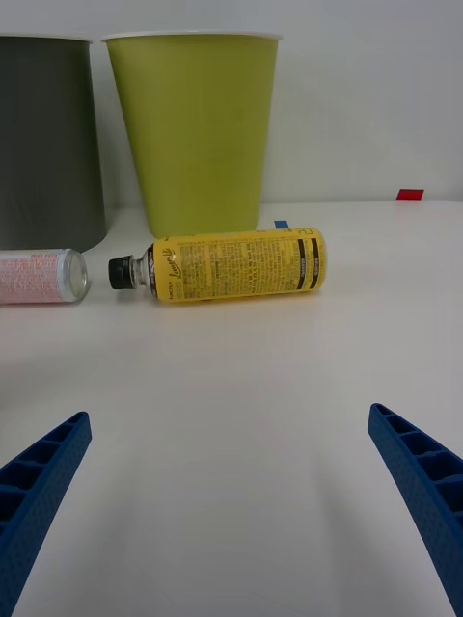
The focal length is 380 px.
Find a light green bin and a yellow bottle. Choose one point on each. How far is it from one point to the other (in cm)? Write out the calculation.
Light green bin: pixel (194, 124), depth ≈ 40.5 cm
Yellow bottle: pixel (236, 264), depth ≈ 34.6 cm
Difference across the image ≈ 16.4 cm
Depth difference = 40.5 − 34.6 = 5.9 cm
Distance = √(difference across the image² + depth difference²) = √(16.4² + 5.9²) = 17.4 cm
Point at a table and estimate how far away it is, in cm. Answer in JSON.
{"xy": [232, 387], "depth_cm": 28.3}
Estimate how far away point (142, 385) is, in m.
0.285
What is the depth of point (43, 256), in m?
0.355
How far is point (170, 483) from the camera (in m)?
0.219
